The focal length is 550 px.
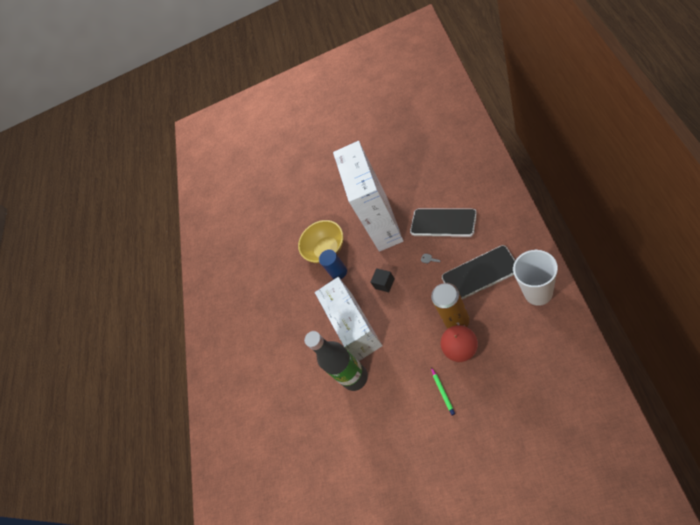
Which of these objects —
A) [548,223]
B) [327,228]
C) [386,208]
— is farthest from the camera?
[548,223]

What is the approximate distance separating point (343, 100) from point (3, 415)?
208.0 centimetres

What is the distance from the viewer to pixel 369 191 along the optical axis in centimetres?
114.1

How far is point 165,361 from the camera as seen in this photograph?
2288 millimetres

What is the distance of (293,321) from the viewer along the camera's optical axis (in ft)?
4.30

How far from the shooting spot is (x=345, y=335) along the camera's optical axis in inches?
44.99

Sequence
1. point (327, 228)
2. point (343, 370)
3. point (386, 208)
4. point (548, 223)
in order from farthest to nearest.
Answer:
1. point (548, 223)
2. point (327, 228)
3. point (386, 208)
4. point (343, 370)

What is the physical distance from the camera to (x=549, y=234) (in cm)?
119.3

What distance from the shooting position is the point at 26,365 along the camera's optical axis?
255.2cm

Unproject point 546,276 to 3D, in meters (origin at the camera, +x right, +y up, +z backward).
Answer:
(0.395, -0.027, -1.115)

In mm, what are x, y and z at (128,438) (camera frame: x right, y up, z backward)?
(-868, -690, -2171)

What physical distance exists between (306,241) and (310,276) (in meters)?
0.09

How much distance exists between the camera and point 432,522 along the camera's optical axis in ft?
3.29

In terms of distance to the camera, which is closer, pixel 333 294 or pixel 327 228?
pixel 333 294

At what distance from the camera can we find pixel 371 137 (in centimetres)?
150.5

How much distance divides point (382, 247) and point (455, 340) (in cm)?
32.3

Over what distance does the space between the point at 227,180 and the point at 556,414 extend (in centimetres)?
108.2

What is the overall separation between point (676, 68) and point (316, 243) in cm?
166.8

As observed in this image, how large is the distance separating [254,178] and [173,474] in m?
1.17

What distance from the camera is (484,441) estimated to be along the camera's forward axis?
3.406 feet

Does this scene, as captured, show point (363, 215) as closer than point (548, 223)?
Yes

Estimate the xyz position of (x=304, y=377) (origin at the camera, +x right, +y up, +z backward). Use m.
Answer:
(-0.102, -0.255, -1.230)

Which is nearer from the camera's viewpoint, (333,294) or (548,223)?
(333,294)
